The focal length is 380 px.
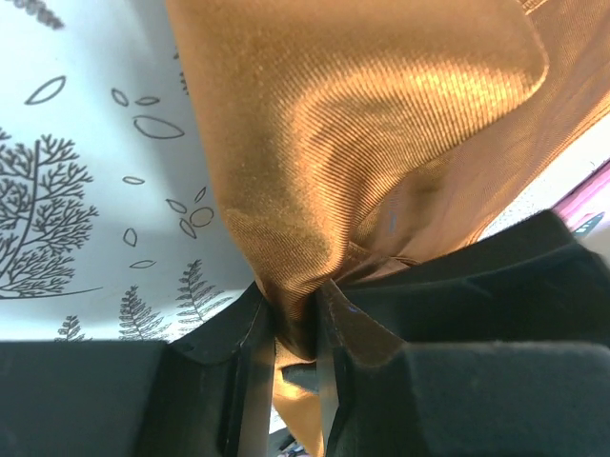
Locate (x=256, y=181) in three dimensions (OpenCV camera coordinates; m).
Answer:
(-0.009, -0.011, 0.082)

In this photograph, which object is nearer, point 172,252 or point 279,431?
point 172,252

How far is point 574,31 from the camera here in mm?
152

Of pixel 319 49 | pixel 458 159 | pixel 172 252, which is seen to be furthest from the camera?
pixel 458 159

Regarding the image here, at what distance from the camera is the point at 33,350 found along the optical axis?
0.033 metres

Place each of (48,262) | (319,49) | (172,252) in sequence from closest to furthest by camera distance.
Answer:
(319,49), (48,262), (172,252)

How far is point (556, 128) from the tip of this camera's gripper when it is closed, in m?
0.186

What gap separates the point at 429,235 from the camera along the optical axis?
20.3cm

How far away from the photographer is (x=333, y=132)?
78 millimetres

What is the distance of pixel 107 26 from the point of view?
0.061m

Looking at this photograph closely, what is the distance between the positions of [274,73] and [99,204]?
49 millimetres

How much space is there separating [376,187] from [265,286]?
0.139 ft

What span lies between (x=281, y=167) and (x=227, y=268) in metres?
0.061

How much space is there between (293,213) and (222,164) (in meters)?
0.020

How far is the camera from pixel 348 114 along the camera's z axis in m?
0.076

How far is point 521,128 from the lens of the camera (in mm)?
190

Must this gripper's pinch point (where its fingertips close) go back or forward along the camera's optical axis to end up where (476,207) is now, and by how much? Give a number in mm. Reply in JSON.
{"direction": "forward", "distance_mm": 74}

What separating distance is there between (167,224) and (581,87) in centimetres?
22.5

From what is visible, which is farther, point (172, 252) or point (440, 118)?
point (172, 252)

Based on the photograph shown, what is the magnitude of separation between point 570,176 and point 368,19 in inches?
13.31

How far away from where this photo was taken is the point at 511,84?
81mm

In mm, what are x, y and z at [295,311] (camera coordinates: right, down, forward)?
(-1, 25, 118)

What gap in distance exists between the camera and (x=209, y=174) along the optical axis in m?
0.096

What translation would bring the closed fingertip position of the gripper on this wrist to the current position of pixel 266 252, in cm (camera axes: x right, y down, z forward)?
(-0.7, -1.3, -5.3)

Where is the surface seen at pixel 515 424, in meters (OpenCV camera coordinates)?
(0.017, 0.015, 0.029)

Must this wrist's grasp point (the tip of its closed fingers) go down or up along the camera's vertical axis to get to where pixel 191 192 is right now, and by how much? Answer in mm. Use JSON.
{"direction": "up", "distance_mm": 28}
